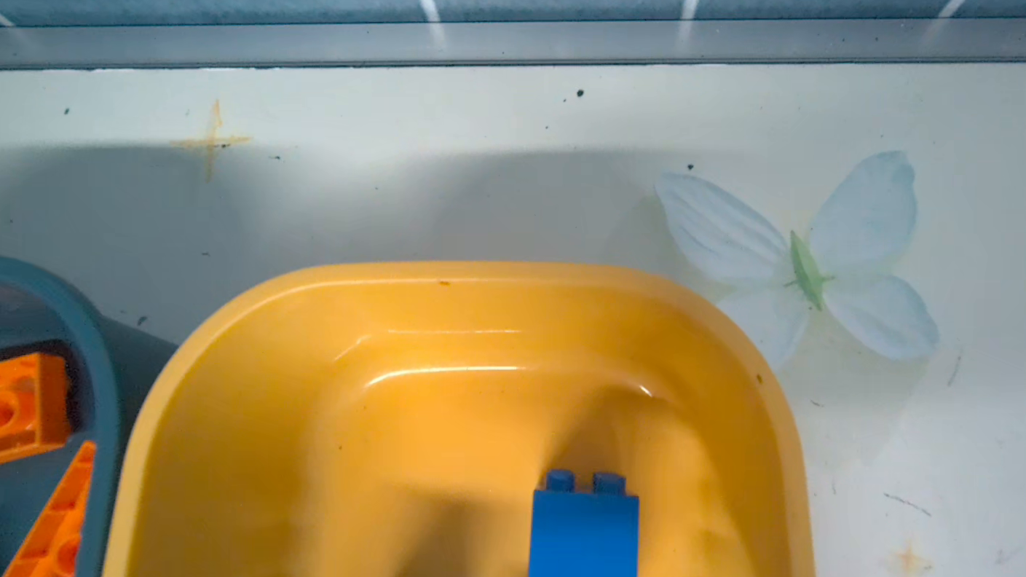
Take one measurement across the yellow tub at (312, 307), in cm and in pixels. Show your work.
True size ≈ 16.4 cm
Edges: (115, 509), (809, 509)
Size in the image = 809 − 115 = 694 px
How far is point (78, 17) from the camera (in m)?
0.242
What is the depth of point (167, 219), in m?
0.203
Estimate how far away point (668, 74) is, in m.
0.214
